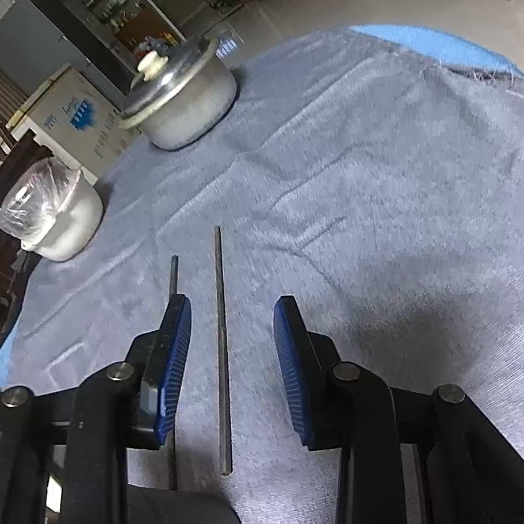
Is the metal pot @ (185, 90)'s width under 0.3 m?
yes
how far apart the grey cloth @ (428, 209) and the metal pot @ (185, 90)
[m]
0.371 m
